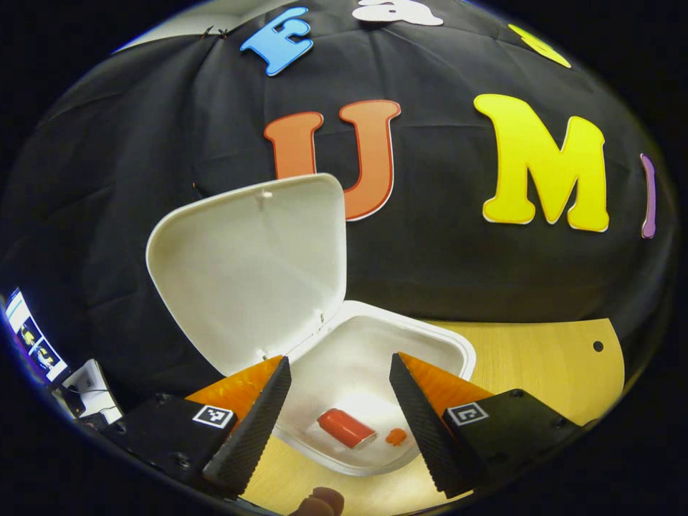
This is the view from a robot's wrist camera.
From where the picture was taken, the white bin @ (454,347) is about 20.5 cm away.
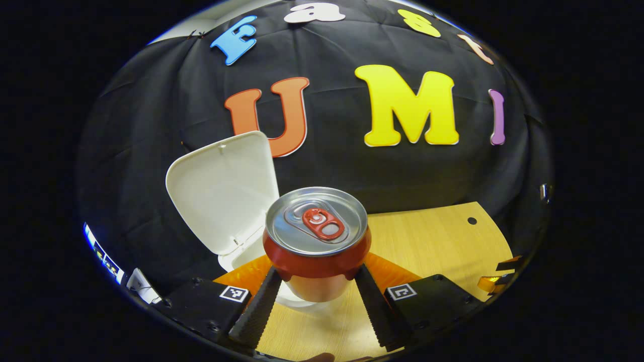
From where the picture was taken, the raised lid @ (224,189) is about 20.3 cm away.
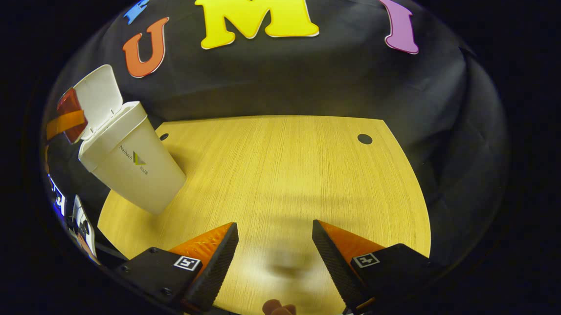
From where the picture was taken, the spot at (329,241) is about 10.3 cm away.
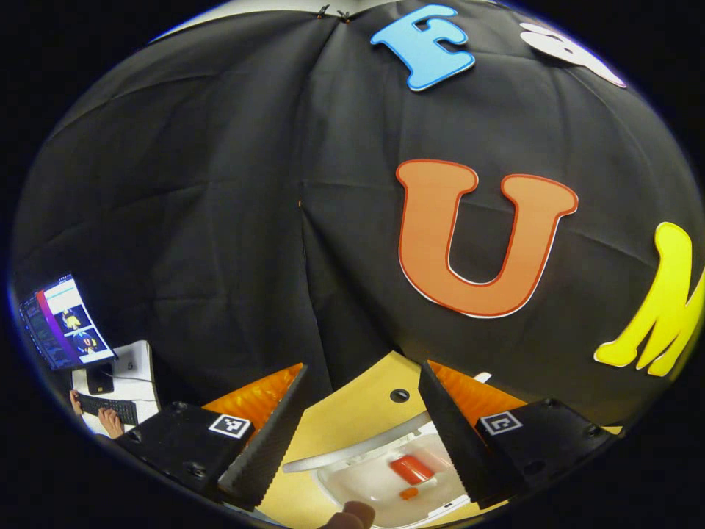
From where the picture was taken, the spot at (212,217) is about 52.4 cm away.
